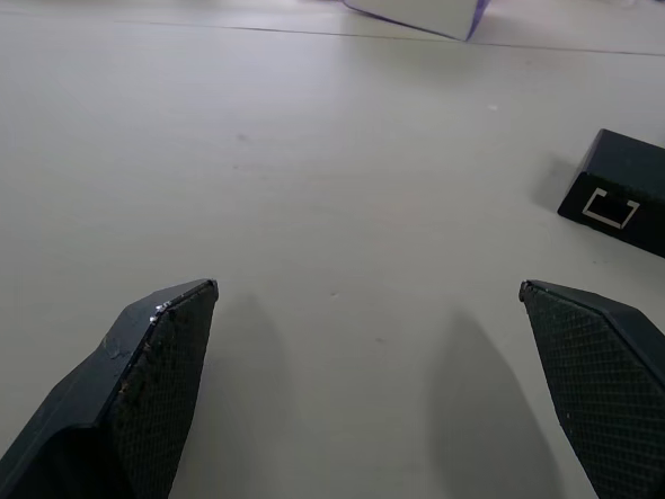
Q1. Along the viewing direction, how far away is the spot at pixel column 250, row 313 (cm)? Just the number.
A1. 11

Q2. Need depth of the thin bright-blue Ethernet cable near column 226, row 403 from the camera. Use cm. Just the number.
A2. Can't see any thin bright-blue Ethernet cable

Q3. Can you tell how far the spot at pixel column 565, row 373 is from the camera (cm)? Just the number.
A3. 8

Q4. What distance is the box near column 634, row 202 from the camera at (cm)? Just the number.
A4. 14

